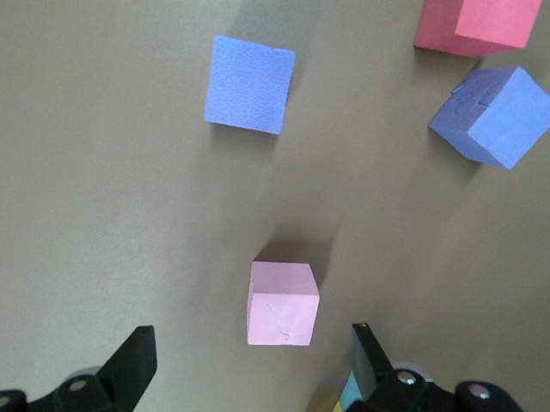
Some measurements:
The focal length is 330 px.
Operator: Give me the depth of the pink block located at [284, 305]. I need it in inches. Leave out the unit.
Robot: 12.2
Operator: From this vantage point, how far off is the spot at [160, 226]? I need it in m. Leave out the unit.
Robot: 0.334
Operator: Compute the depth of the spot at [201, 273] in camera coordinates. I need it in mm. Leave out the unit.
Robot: 359
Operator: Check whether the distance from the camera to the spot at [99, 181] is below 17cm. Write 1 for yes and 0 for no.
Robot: 0
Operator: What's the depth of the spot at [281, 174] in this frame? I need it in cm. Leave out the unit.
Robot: 32.7
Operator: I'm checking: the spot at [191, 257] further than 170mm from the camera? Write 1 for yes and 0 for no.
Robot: 1
